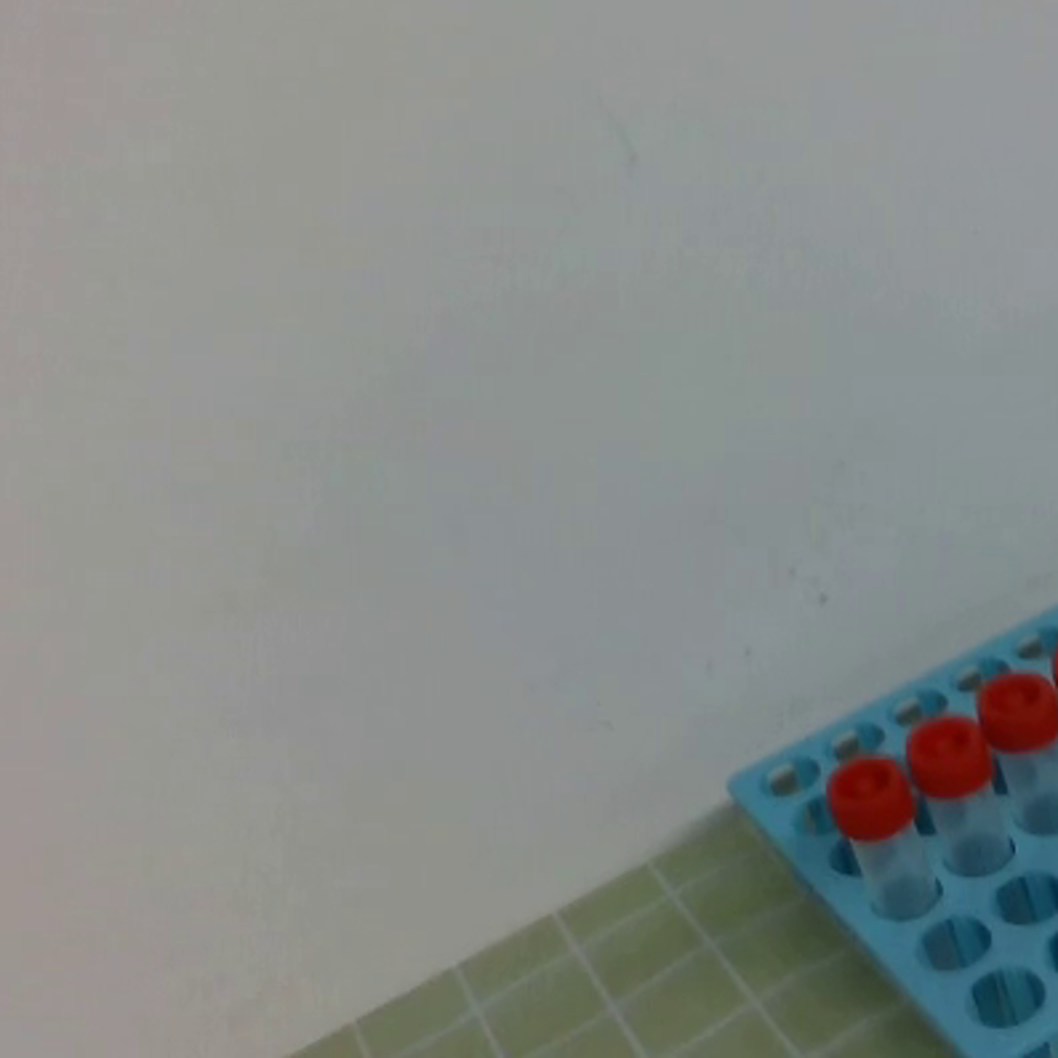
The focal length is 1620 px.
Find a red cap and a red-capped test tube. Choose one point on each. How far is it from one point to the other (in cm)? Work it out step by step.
Red cap: at (950, 763), depth: about 59.5 cm
Red-capped test tube: at (872, 806), depth: about 59.0 cm
Gap in the image plane: about 3.2 cm
Depth gap = 59.5 - 59.0 = 0.5 cm
Total distance = sqrt(gap in the image plane^2 + depth gap^2) = sqrt(3.2^2 + 0.5^2) = 3.2 cm
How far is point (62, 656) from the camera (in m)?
0.65
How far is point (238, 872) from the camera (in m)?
0.70
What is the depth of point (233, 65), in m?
0.60
